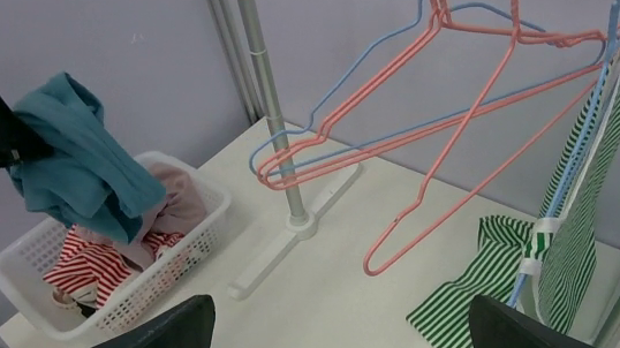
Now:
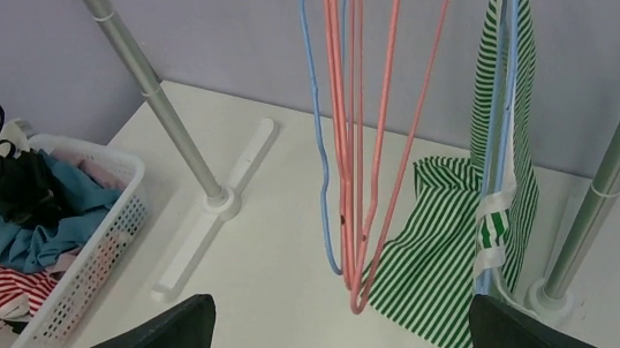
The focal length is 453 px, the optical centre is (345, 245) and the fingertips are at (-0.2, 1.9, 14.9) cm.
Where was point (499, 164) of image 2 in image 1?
[560, 198]
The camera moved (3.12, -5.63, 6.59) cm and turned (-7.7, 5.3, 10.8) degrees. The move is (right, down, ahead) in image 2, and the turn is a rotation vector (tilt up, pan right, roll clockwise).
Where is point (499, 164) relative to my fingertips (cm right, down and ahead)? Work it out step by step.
In image 1: (560, 198)
Lens distortion: small
Without the rotation = (560, 198) rotated by (7.7, -5.3, -10.8) degrees = (498, 103)
Disparity in y = 103 - 164 = -61 px
Pixels from centre = 103 - 245 = -142 px
Depth = (focal length × move down - pixels from centre × move ahead) / disparity = (453 × (-5.63) - (-142) × 6.59) / (-61) = (-2550.39 - (-935.78)) / (-61) = -1614.61 / (-61) = 26.5 cm
Right of the camera = (x - centre x) × depth / focal length = (499 - 345) × 26.5 / 453 = 9.0 cm
Down from the camera = (y - centre y) × depth / focal length = (164 - 245) × 26.5 / 453 = -4.7 cm
From the fingertips = (right, down, depth) - fingertips = (9.0, -4.7, 26.5) - (-0.2, 1.9, 14.9) = (9.2, -6.6, 11.6) cm
Between the fingers? no
